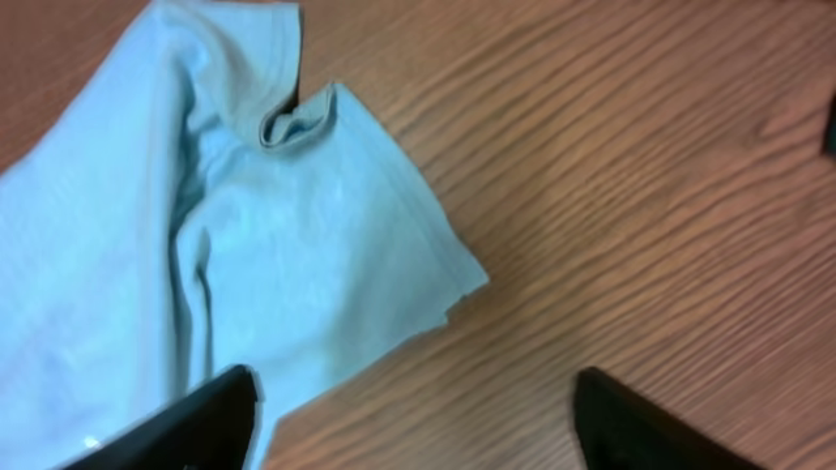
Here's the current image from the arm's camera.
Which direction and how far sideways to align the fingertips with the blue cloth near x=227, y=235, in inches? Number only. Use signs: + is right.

-4.1

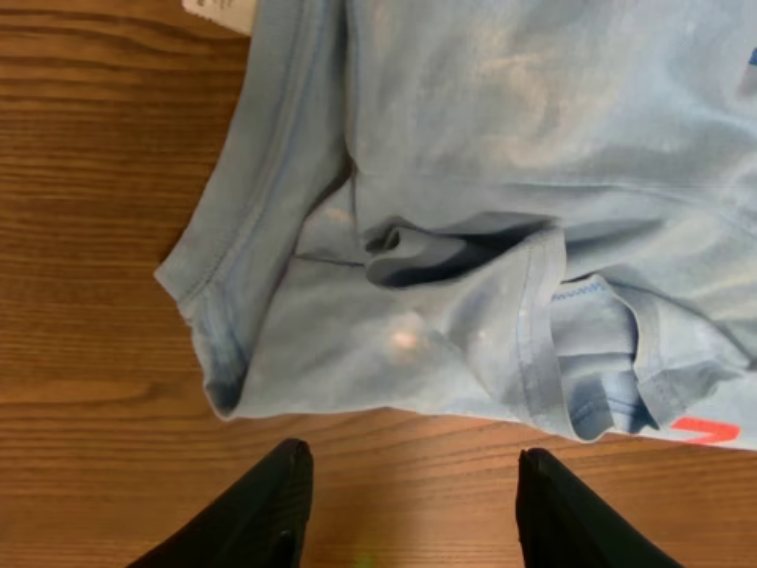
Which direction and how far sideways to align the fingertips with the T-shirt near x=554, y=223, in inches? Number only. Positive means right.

2.2

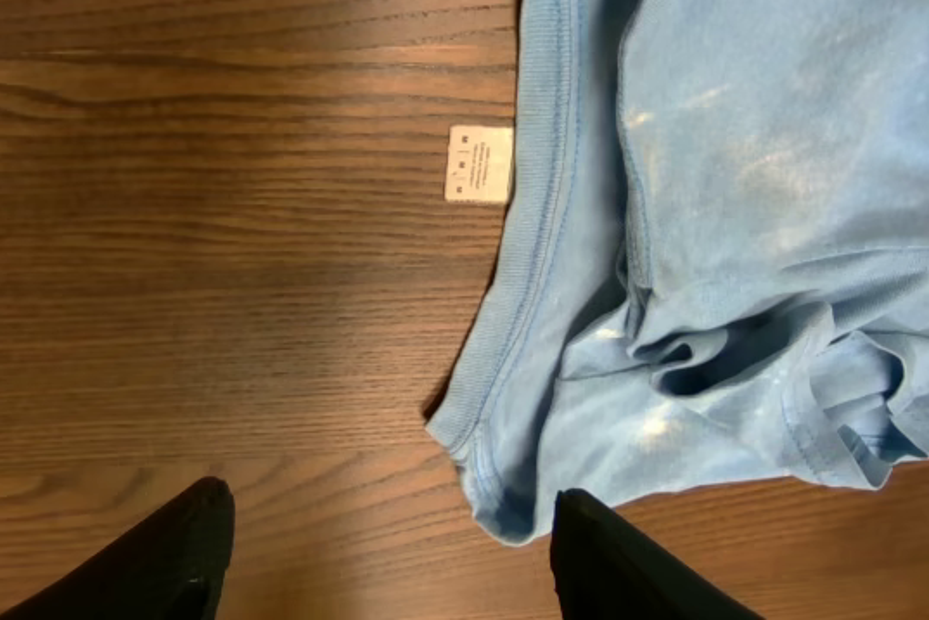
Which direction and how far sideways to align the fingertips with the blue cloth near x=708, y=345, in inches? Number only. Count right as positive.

5.1

